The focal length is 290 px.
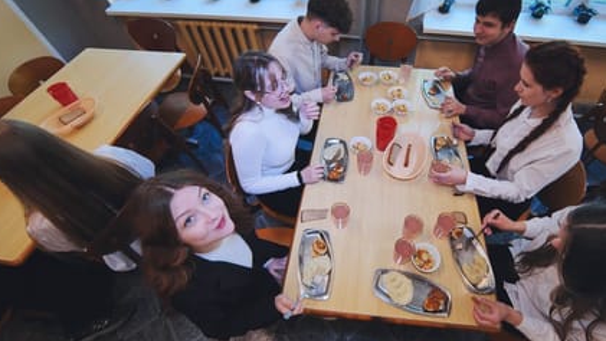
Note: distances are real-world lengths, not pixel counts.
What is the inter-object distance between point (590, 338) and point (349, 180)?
1189 mm

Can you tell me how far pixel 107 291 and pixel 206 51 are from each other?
2.62 meters

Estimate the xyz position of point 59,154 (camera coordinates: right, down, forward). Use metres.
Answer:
(-0.89, -0.07, 1.32)

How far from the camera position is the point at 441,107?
1895 millimetres

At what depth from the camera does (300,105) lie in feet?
6.84

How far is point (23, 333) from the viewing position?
7.49 feet

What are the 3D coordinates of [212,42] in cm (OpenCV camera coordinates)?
(-95, -146, 351)

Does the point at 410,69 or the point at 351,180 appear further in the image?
the point at 410,69

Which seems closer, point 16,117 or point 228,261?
point 228,261

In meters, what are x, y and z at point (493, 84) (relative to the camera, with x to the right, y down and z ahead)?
(1.40, -0.63, 1.88)

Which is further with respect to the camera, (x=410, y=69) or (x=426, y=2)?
(x=426, y=2)

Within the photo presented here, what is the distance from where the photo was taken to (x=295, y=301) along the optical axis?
48.6 inches

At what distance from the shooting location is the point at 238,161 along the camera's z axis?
1649 millimetres

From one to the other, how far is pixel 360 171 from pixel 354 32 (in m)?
2.08

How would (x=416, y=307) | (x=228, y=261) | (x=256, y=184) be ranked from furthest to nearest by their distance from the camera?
(x=256, y=184) → (x=228, y=261) → (x=416, y=307)

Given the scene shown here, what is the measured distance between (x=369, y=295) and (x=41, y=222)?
1451mm

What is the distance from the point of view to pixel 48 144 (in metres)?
1.31

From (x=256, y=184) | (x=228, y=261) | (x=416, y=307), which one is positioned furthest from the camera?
(x=256, y=184)

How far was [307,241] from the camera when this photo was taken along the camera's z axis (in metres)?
1.38

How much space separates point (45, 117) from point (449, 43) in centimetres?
353

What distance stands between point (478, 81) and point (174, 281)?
2240 millimetres

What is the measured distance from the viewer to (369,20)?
2909 millimetres

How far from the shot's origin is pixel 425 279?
1192 mm
